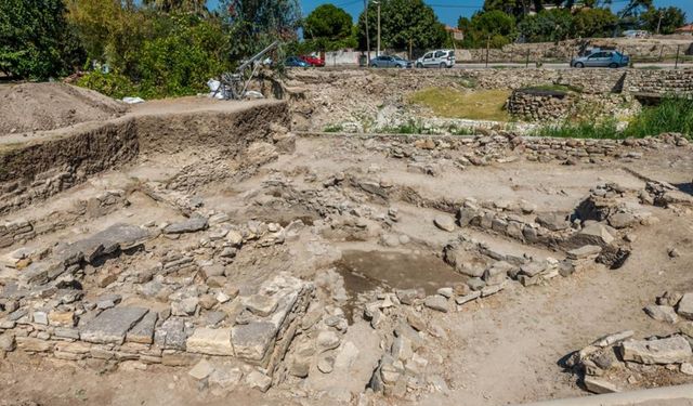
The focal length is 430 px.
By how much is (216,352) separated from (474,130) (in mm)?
12084

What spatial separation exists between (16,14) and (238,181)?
1357cm

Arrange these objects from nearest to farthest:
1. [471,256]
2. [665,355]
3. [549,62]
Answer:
[665,355] → [471,256] → [549,62]

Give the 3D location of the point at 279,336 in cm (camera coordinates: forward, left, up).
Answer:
(499, 77, -153)

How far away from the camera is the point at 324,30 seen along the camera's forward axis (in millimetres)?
41000

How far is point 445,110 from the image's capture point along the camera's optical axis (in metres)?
19.7

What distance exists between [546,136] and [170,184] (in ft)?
34.8

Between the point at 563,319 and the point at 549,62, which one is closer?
the point at 563,319

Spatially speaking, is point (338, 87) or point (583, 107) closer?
point (583, 107)

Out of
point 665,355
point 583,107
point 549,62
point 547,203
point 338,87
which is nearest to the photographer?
point 665,355

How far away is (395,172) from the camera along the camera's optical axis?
38.2 ft

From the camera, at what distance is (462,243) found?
8219mm

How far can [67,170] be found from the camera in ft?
28.7

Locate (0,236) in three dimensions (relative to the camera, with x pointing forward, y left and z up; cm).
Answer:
(691, 552, -54)

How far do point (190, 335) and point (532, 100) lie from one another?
1709cm

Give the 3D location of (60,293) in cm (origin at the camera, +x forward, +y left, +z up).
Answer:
(535, 354, -112)

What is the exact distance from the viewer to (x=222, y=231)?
759cm

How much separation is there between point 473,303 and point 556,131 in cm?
938

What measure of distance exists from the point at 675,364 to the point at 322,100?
18540 millimetres

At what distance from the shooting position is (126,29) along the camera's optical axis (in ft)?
58.7

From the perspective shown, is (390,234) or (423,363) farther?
(390,234)

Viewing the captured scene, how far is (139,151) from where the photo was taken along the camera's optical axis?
10781 millimetres

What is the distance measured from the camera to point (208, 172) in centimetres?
1127
